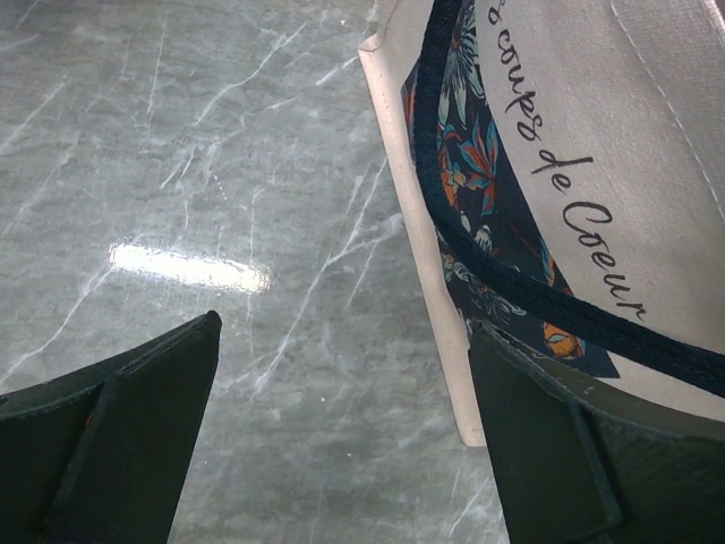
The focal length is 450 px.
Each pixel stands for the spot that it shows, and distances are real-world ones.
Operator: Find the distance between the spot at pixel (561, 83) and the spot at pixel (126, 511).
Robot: around 18.7 centimeters
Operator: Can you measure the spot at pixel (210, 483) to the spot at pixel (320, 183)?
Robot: around 23.1 centimeters
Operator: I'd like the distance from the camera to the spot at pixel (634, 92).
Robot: around 13.7 centimeters
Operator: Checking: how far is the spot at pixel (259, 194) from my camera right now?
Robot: around 33.9 centimeters
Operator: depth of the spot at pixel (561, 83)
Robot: around 16.3 centimeters
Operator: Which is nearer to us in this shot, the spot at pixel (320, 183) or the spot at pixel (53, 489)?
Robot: the spot at pixel (53, 489)
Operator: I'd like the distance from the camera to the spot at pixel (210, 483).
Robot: around 29.8 centimeters
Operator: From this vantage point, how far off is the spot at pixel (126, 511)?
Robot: around 9.3 centimeters
